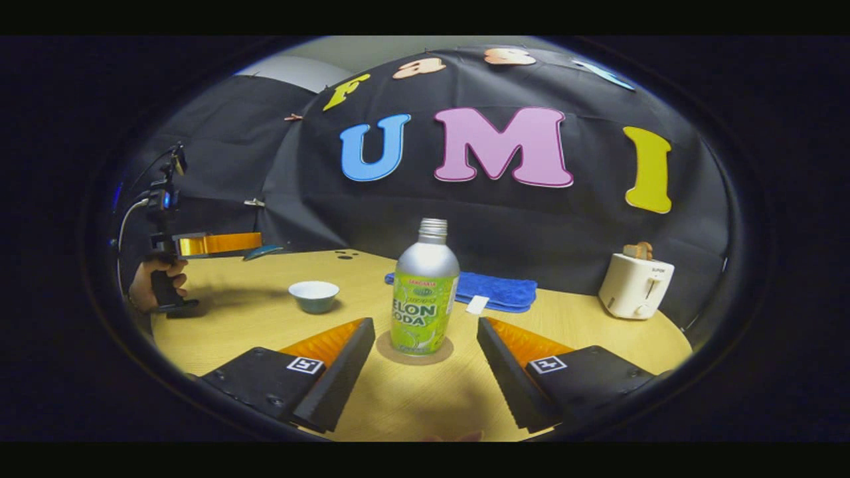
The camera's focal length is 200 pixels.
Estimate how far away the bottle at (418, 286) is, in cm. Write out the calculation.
Real size: about 6.3 cm
Endpoints: (394, 282), (455, 292)
Size in pixels = sqrt((455 - 394)^2 + (292 - 282)^2) = 62 px
Depth = focal length * real size / size in pixels = 200 * 6.3 / 62 = 20.3 cm
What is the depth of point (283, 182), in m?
0.709
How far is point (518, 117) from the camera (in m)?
0.354
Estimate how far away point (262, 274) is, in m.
0.392
